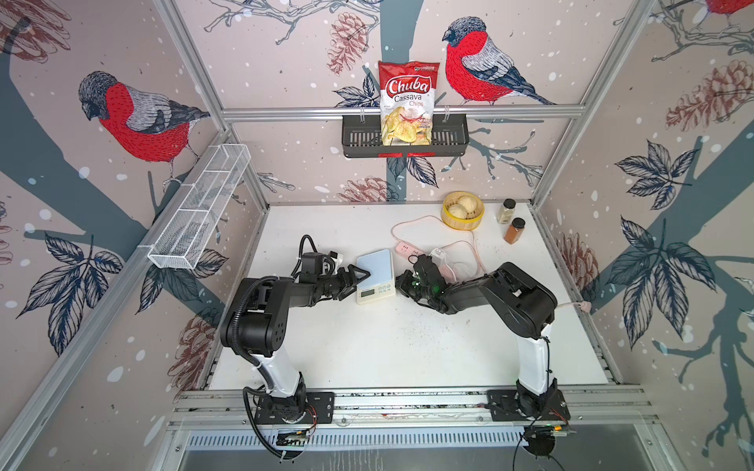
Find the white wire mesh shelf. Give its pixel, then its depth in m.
(190, 227), 0.745 m
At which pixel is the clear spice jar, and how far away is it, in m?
(504, 216), 1.123 m
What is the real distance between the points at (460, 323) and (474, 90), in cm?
75.1
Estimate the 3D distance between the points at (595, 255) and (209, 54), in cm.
133.3
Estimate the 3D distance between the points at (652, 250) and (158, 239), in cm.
121.6
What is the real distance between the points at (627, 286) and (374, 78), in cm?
96.9
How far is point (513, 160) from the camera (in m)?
1.154
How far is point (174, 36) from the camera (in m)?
0.757
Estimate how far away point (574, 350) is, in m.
0.837
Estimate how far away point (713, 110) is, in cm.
59.3
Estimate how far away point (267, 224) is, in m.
1.179
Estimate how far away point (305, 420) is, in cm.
72.2
